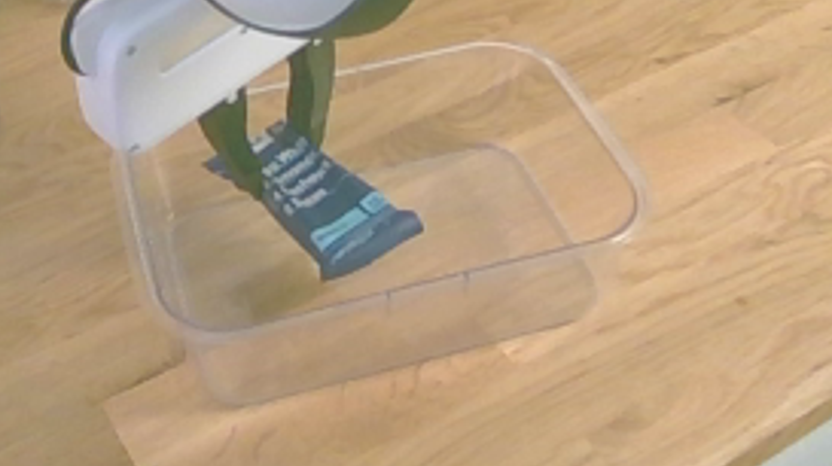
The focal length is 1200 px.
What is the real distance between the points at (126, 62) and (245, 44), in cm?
7.1
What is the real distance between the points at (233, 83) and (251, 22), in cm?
18.4
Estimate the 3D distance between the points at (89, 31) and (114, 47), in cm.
1.3
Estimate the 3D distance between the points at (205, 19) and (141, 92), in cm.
4.5
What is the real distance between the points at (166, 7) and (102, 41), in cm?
3.2
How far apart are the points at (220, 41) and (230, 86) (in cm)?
3.1
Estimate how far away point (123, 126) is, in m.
0.55
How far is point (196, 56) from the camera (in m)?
0.56
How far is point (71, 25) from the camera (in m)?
0.52
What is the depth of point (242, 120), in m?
0.62
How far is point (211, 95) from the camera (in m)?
0.58
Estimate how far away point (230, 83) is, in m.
0.58
